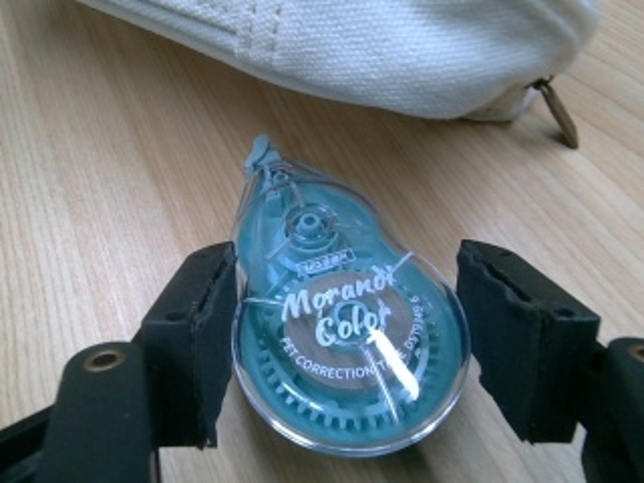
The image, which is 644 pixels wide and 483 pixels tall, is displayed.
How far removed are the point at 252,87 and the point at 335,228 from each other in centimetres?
9.1

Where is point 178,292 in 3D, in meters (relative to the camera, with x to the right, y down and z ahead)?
(-0.025, 0.009, 0.075)

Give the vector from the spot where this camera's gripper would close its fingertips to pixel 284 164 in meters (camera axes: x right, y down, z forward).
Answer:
(-0.015, -0.029, 0.005)

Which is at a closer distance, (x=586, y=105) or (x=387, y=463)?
(x=387, y=463)

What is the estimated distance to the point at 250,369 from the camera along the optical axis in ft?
0.276

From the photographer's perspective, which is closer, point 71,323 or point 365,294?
point 365,294

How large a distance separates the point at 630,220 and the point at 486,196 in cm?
4.3

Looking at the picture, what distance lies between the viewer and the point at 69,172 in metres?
0.142

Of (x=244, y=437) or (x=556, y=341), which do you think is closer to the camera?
(x=556, y=341)

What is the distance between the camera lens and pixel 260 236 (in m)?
0.096

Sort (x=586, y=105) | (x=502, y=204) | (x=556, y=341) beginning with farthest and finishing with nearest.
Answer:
(x=586, y=105) → (x=502, y=204) → (x=556, y=341)

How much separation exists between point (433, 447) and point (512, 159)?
0.307 ft

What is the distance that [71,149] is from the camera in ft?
0.480

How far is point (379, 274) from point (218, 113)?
3.88 inches

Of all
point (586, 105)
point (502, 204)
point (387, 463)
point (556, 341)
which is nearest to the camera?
point (556, 341)

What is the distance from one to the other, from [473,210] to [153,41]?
14.0 cm

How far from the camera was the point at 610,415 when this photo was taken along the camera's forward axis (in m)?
0.064

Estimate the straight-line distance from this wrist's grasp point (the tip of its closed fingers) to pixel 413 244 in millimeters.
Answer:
28

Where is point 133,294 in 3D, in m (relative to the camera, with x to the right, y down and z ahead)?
(-0.053, 0.015, 0.121)

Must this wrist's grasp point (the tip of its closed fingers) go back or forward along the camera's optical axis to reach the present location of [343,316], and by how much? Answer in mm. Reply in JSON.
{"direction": "back", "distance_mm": 29}

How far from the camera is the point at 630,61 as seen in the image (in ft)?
0.552

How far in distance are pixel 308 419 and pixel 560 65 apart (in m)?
0.082

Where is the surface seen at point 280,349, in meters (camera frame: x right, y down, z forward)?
(-0.008, 0.021, 0.083)

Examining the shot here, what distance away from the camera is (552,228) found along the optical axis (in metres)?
0.133

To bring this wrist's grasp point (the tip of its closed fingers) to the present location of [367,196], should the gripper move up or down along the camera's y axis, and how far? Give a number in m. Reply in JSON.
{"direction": "up", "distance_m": 0.023}

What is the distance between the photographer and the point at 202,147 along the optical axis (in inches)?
5.78

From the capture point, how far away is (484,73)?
7.7 cm
